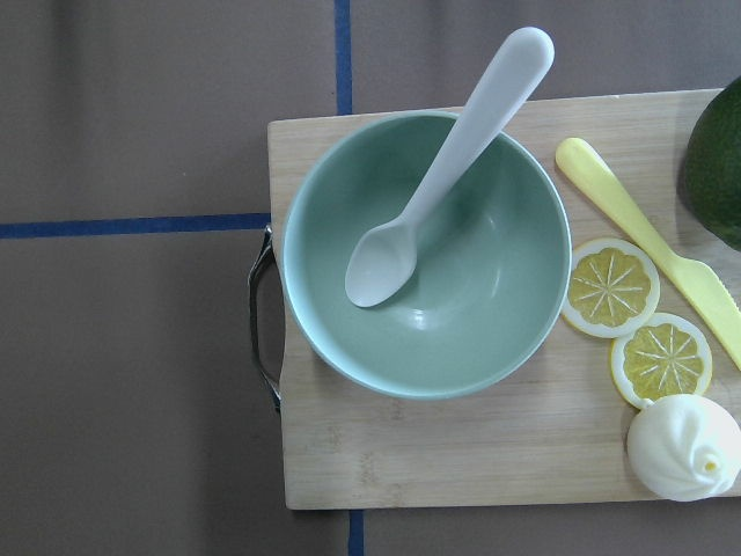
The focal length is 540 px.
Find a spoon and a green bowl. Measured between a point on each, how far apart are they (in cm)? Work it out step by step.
Spoon: at (382, 265), depth: about 29.1 cm
Green bowl: at (477, 307), depth: about 28.8 cm
Difference across the image: about 5.6 cm
Depth difference = 29.1 - 28.8 = 0.3 cm
Distance = sqrt(difference across the image^2 + depth difference^2) = sqrt(5.6^2 + 0.3^2) = 5.6 cm
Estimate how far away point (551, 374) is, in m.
0.320
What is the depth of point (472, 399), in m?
0.322
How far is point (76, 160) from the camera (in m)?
0.354
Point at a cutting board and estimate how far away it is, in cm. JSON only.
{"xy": [538, 439], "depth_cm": 32.0}
